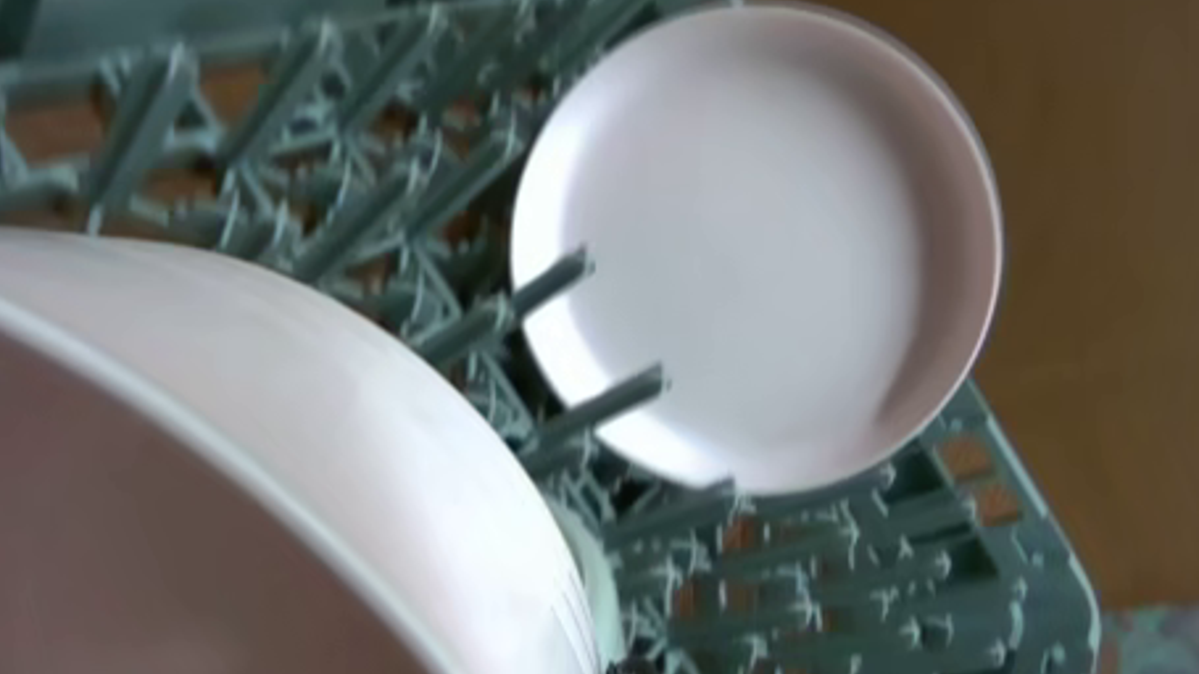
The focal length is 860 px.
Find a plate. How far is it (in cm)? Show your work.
Pixel: (762, 177)
Edge pixels: (512, 248), (1000, 248)
Span in the image = 1000 - 512 = 488 px
True span: about 18.4 cm
Distance from the camera = focal length * true span / span in the image = 860 * 18.4 / 488 = 32.4 cm
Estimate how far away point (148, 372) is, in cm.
6.3
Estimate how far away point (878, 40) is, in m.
0.289
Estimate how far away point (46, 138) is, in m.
0.285
